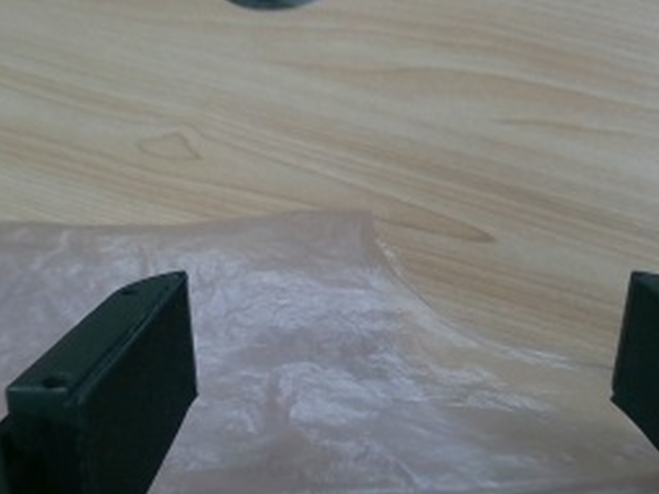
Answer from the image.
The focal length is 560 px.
Report the depth value at the crinkled bag at [303, 394]. In mm, please.
Answer:
Around 133 mm.
Looking at this photo, what's the depth of point [541, 397], in mm?
Answer:
Around 130 mm.
I'm trying to figure out if point [218, 169] or point [505, 404] is closer to the camera. Which?
Answer:
Point [505, 404].
Would you say point [487, 373] or point [189, 265] is farther from the camera?
Answer:
Point [189, 265].
